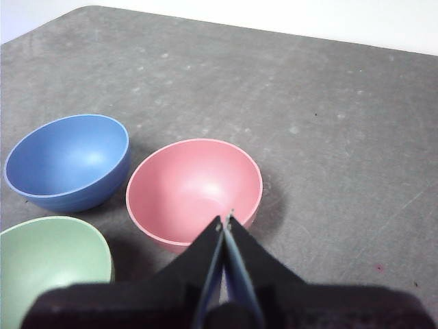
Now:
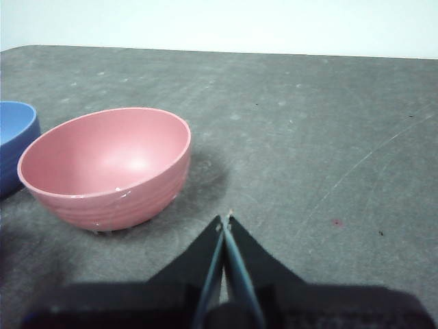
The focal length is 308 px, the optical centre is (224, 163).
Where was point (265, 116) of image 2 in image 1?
[324, 133]
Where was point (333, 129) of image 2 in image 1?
[389, 157]
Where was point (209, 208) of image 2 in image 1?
[269, 237]
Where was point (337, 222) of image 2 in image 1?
[379, 267]
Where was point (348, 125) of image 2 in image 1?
[404, 153]
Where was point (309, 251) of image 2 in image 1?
hidden
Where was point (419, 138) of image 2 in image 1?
out of view
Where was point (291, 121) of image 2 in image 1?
[348, 142]
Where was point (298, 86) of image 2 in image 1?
[359, 92]
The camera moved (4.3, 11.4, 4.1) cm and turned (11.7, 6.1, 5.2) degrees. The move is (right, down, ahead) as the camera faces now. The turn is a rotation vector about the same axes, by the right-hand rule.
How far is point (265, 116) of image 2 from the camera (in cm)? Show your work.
Same point in image 1: (324, 133)
Lens distortion: small
Without the rotation = (324, 133) rotated by (-11.7, -6.1, -5.2) degrees = (288, 189)
Disparity in y = 189 − 116 = 73 px
Pixels from centre = 189 − 163 = 26 px
Depth = (focal length × move down − pixels from centre × move ahead) / disparity = (308 × 11.4 − 26 × 4.1) / 73 = (3511.2 − 106.6) / 73 = 3404.6 / 73 = 46.6 cm
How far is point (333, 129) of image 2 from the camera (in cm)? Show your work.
Same point in image 1: (389, 157)
Lens distortion: small
Without the rotation = (389, 157) rotated by (-11.7, -6.1, -5.2) degrees = (352, 206)
Disparity in y = 206 − 129 = 77 px
Pixels from centre = 206 − 163 = 43 px
Depth = (focal length × move down − pixels from centre × move ahead) / disparity = (308 × 11.4 − 43 × 4.1) / 77 = (3511.2 − 176.3) / 77 = 3334.9 / 77 = 43.3 cm
